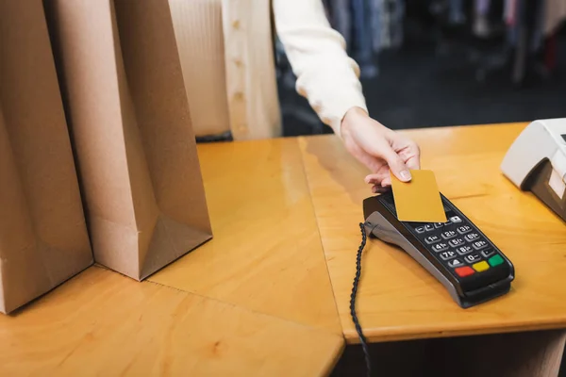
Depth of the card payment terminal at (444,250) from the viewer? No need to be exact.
92 cm
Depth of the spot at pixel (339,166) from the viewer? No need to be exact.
119 cm
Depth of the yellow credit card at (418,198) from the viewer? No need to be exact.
97 cm
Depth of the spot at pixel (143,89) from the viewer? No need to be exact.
90 cm
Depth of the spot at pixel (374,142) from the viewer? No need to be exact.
107 cm
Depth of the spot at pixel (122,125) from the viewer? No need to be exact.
88 cm
